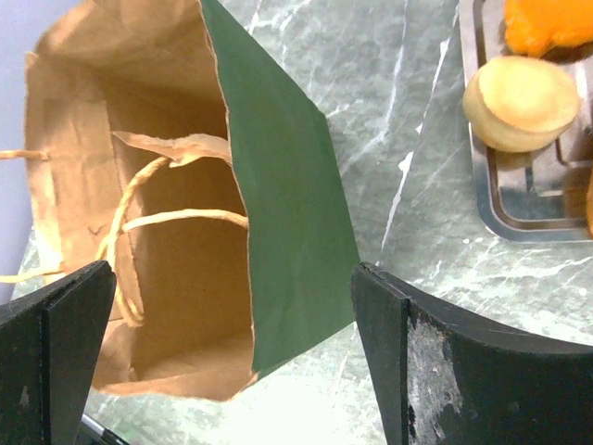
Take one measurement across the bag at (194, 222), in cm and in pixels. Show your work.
Actual size ≈ 24.8 cm
Edges: (26, 100), (340, 328)
Size in pixels = sqrt((340 - 26)^2 + (328 - 100)^2) = 388 px
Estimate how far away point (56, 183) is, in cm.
25.5
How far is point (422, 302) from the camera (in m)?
0.098
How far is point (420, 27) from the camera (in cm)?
40.5
